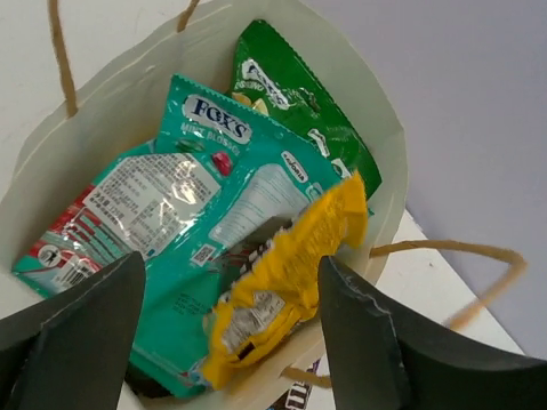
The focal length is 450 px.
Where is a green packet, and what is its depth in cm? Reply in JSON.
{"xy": [297, 103], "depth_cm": 28.3}
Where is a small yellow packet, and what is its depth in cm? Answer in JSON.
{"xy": [286, 272], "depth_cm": 21.9}
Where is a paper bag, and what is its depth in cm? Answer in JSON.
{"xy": [38, 202], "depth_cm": 21.4}
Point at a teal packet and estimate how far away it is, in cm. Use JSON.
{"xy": [158, 219], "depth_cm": 24.3}
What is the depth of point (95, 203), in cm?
23.5
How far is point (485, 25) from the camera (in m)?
0.368
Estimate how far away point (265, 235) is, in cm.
24.0
